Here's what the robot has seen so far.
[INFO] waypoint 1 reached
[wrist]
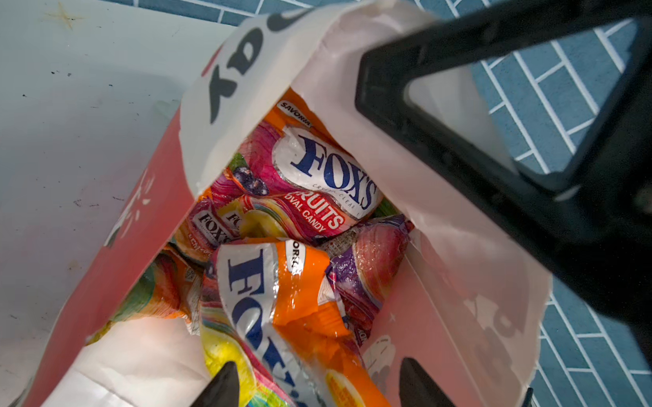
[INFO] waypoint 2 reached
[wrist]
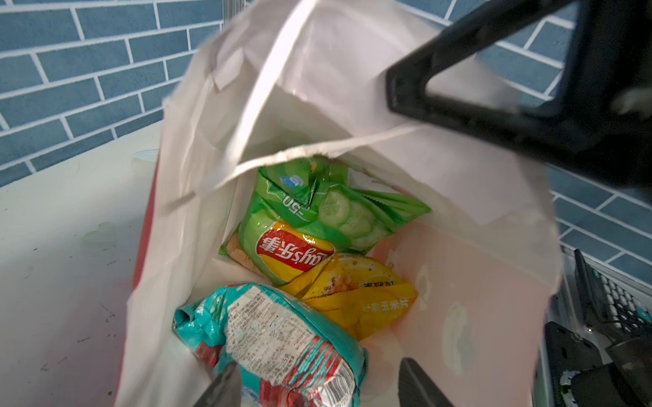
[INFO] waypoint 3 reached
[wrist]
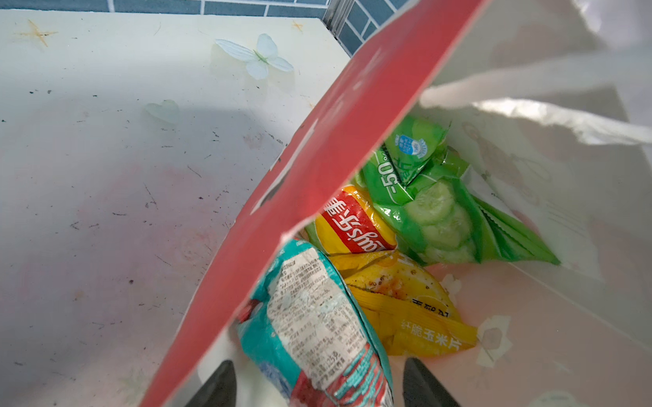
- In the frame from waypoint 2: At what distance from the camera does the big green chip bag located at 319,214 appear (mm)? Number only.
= 237
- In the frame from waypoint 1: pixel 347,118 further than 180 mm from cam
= nope
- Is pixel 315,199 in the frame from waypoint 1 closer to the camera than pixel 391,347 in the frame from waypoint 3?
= yep
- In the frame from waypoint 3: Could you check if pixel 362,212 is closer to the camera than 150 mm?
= nope
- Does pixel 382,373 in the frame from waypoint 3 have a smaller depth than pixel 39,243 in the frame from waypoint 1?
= yep
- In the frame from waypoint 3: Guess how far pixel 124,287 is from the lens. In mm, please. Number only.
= 207
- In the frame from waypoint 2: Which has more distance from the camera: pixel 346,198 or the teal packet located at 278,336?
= pixel 346,198
